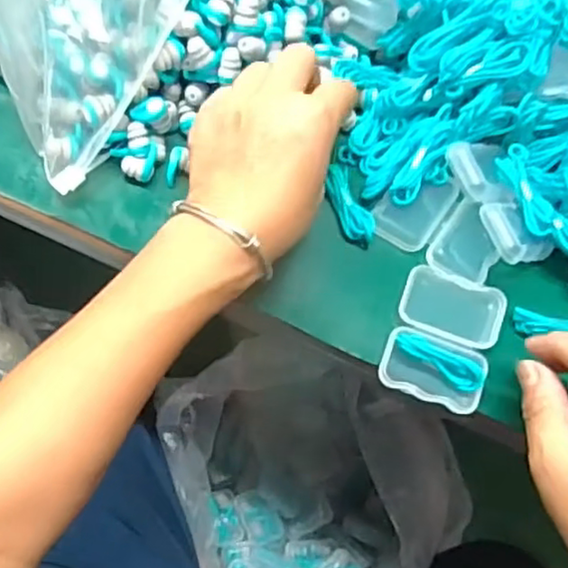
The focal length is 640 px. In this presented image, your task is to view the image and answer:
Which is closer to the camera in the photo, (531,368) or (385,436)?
(531,368)

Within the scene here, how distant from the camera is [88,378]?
285 millimetres

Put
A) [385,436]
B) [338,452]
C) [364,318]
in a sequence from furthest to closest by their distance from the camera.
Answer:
[338,452], [385,436], [364,318]

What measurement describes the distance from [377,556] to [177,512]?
23.2 centimetres

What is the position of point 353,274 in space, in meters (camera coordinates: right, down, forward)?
(0.036, -0.003, 0.401)

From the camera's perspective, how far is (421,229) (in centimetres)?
41.3

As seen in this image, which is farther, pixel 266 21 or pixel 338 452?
pixel 338 452

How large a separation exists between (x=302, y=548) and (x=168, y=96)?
0.464m

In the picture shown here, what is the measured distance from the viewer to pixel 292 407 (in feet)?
2.186

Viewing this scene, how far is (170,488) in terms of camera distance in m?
0.558

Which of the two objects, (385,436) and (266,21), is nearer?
(266,21)

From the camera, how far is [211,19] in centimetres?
37.8

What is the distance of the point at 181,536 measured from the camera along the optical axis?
531 millimetres

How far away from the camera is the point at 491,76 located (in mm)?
406

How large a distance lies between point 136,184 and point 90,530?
0.289 metres

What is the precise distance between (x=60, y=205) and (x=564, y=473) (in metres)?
0.302

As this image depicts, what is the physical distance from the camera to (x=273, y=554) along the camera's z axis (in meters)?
0.638

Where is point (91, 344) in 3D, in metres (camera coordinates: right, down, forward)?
(-0.092, 0.029, 0.292)

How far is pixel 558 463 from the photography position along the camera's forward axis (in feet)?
1.055

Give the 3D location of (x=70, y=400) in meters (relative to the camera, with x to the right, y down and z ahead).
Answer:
(-0.099, 0.054, 0.278)

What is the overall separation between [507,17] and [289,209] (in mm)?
166

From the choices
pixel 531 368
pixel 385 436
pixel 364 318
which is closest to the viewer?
pixel 531 368

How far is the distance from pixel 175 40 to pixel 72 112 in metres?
0.070
